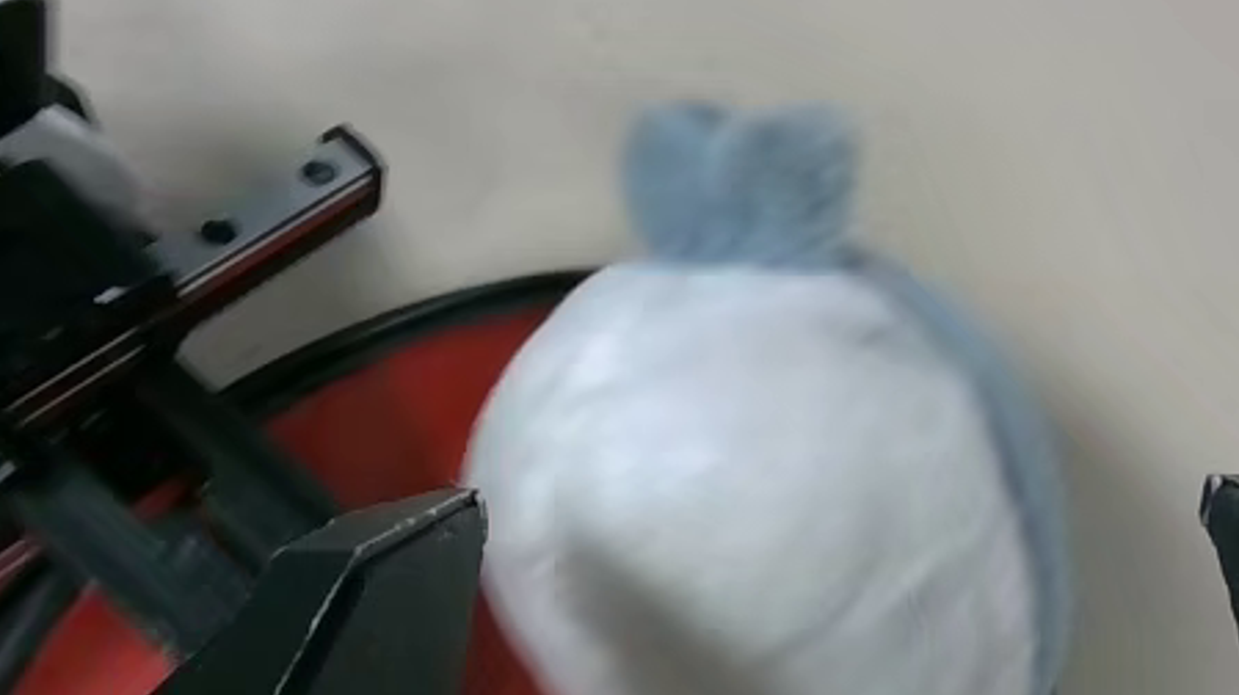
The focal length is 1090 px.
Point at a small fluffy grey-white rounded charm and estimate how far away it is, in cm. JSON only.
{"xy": [765, 475], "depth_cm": 11.3}
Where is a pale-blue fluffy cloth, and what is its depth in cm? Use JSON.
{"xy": [727, 188], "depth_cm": 12.5}
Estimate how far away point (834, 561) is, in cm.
11.4
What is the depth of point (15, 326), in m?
0.143
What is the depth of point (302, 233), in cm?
17.2
